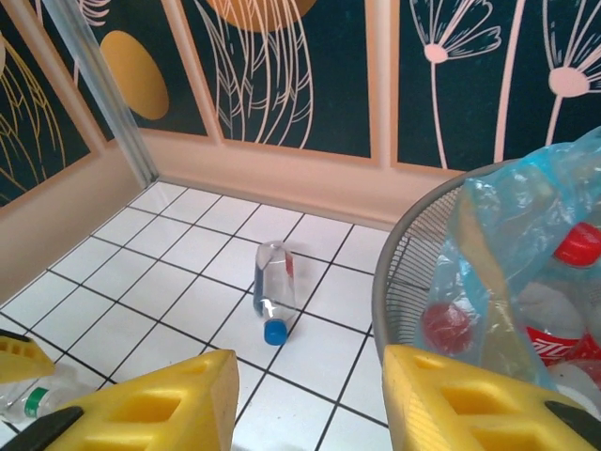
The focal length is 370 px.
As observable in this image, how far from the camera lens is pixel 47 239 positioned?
2.495 ft

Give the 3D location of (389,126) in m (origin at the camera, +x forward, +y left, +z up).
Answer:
(0.550, -0.132, 0.153)

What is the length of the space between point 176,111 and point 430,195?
25.58 inches

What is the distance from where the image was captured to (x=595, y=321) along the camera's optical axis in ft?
0.904

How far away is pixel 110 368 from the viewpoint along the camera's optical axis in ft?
1.695

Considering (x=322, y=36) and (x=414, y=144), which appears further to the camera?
(x=414, y=144)

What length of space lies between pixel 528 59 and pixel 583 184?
252 millimetres

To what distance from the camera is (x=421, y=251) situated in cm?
22.7

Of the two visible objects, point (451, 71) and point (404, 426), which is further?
point (451, 71)

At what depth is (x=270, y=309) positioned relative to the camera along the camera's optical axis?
0.511 metres

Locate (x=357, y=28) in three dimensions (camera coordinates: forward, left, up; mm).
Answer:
(481, -74, 262)

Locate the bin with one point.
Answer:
(404, 272)

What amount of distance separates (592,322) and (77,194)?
2.911 feet

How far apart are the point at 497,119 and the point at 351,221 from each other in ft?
0.928

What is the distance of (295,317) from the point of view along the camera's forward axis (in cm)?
53.4

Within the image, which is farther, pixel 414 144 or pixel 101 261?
pixel 101 261

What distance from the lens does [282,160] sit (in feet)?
2.301

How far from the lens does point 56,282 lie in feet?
2.194
